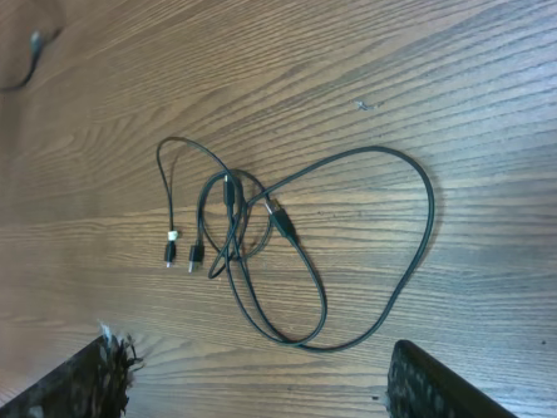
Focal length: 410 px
Input: Length of the straight line joining the spot at <506, 279> and the spot at <233, 160>? Use mm.
Output: about 267 mm
Input: Length of the straight line joining the spot at <489, 340> and the spot at <23, 109>? Use mm.
Output: about 696 mm
Input: Length of the straight line joining the spot at <222, 203> and the spot at <374, 196>? Use mm.
Output: about 167 mm
Input: Okay, the spot at <506, 279> versus the spot at <23, 109>: which one's closer to the camera?
Output: the spot at <506, 279>
Input: When you look at this photo, can you tell me which of the two, the spot at <380, 6> or the spot at <233, 160>, is positioned farther away from the camera that took it?
Output: the spot at <233, 160>
